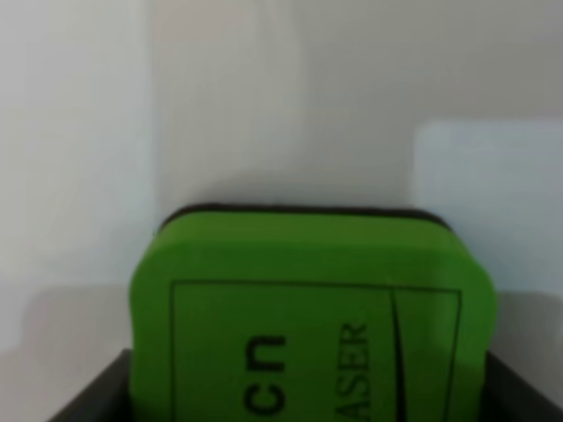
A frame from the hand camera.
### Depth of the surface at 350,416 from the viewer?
0.093 meters.

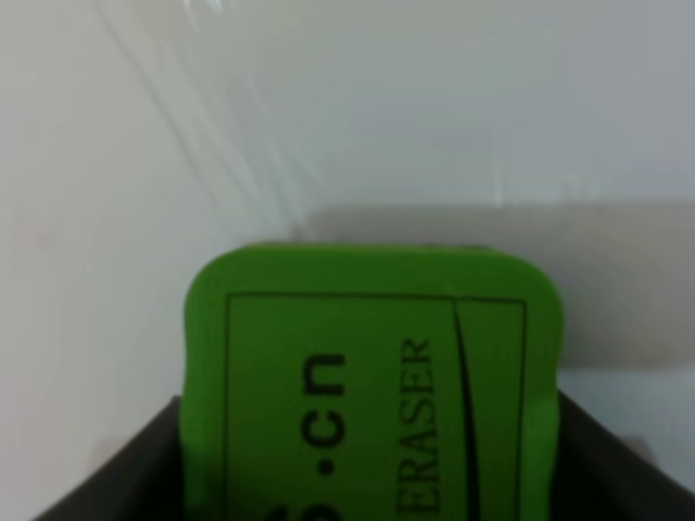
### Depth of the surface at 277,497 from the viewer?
0.090 meters.

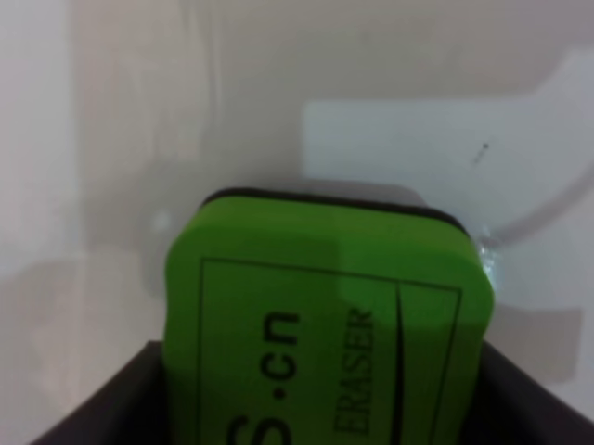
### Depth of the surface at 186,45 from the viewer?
0.124 meters.

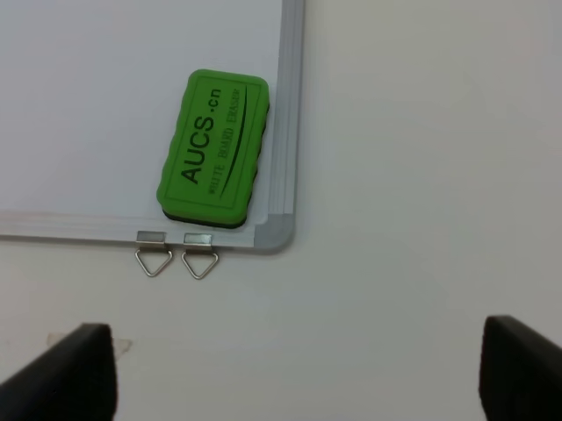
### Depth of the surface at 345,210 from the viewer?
0.376 meters.

